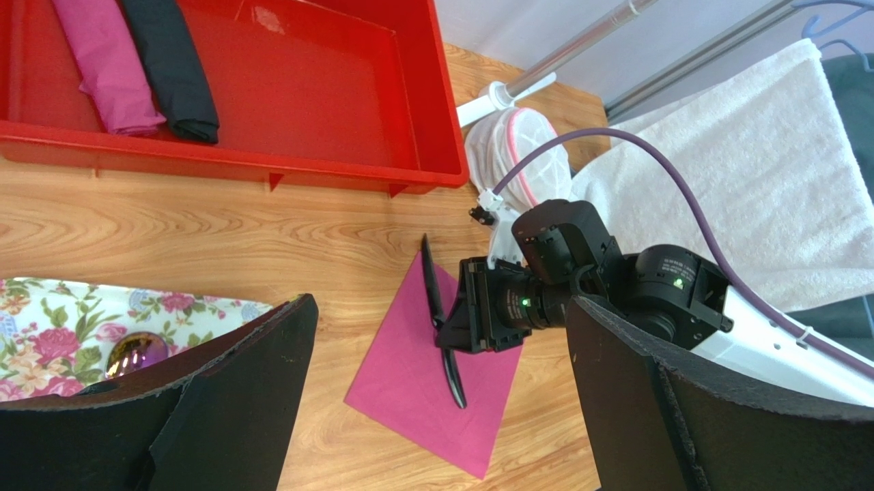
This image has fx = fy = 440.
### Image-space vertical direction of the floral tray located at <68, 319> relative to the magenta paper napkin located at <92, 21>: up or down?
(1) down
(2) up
1

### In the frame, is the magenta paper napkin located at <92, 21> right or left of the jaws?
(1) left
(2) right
1

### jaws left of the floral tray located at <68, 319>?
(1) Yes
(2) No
2

